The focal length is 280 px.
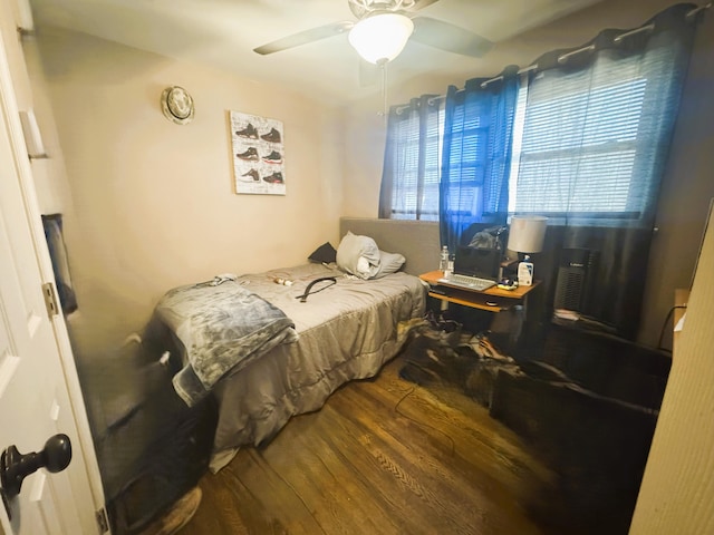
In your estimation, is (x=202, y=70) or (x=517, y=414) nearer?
(x=517, y=414)

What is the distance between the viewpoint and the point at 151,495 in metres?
1.21

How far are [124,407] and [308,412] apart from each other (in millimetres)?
936

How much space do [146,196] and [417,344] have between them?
7.92 ft

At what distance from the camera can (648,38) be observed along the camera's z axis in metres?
1.52

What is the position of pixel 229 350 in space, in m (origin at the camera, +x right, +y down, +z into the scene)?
(-0.63, 0.41, 1.37)

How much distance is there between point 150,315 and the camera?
226 centimetres

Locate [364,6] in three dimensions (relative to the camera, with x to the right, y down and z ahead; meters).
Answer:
(0.04, -1.29, 1.37)

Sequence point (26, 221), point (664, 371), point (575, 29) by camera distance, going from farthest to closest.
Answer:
1. point (575, 29)
2. point (664, 371)
3. point (26, 221)

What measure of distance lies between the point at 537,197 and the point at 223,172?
262 cm

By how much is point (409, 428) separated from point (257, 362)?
965 mm

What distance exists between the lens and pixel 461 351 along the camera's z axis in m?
1.91

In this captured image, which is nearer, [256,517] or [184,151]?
[256,517]

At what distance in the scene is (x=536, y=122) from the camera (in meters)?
1.95

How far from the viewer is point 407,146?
108 inches

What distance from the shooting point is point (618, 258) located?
5.67 ft

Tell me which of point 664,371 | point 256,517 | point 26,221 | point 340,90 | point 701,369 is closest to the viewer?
point 701,369

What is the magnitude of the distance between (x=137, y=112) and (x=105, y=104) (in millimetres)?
181

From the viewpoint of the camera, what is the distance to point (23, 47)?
146 cm

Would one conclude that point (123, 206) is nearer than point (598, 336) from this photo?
No

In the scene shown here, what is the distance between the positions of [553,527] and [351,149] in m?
3.43

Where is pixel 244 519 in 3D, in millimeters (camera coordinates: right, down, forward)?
(-473, 1067, 1170)

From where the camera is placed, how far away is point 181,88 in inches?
88.0
